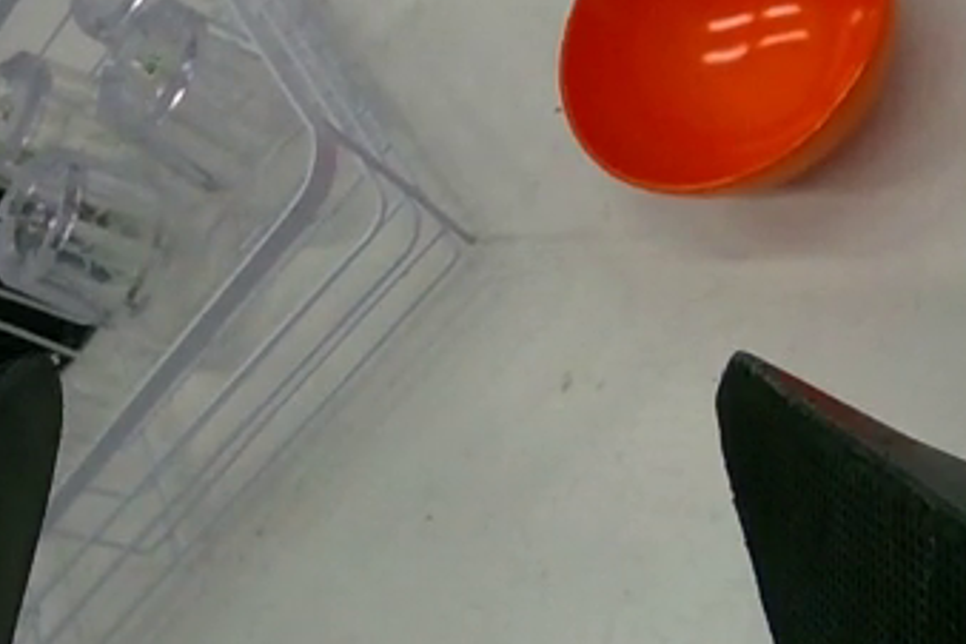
Q1. Does the small orange-red bowl at (733, 21) appear somewhere other than right of the photo's centre?
A1. No

Q2. If someone looks at this photo as it is, which side, left or right, should they search for the small orange-red bowl at (733, 21)?
A2. Right

